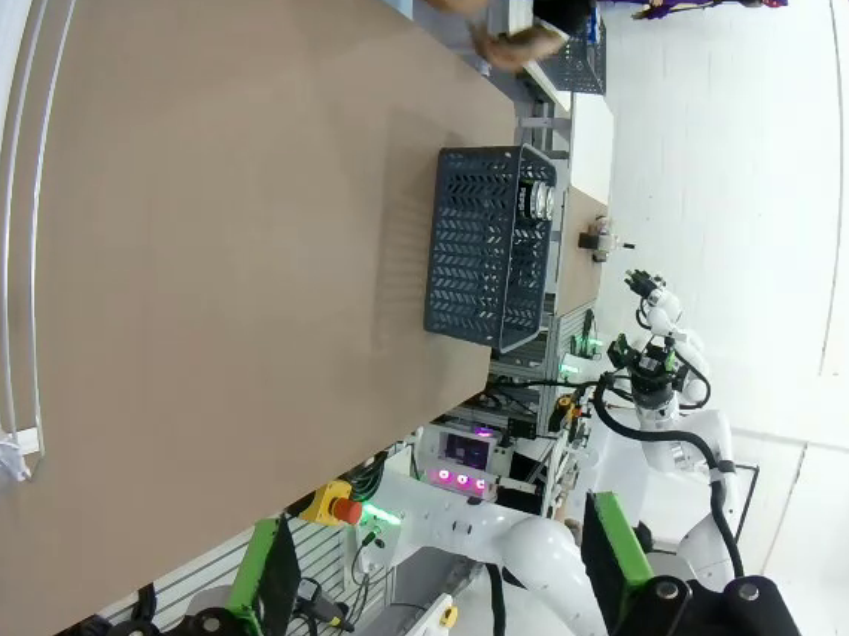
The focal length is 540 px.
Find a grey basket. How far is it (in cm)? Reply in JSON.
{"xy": [490, 252], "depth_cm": 73.5}
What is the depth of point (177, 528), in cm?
43.9
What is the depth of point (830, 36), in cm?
299.4
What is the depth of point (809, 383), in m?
3.57
